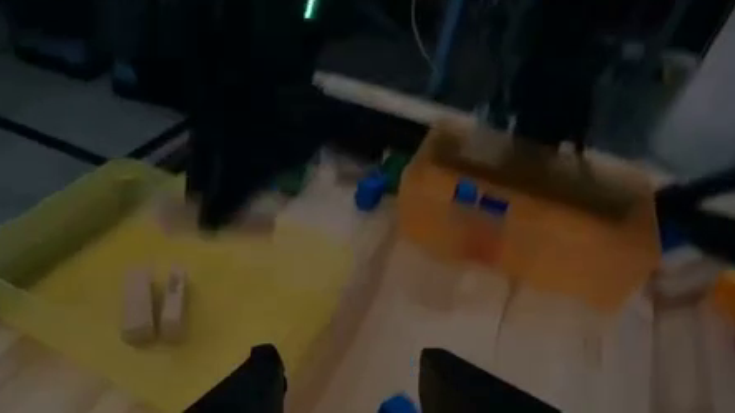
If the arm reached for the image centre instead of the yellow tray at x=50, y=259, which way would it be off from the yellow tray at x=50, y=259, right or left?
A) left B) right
B
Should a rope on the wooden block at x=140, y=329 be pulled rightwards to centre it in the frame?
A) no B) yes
B
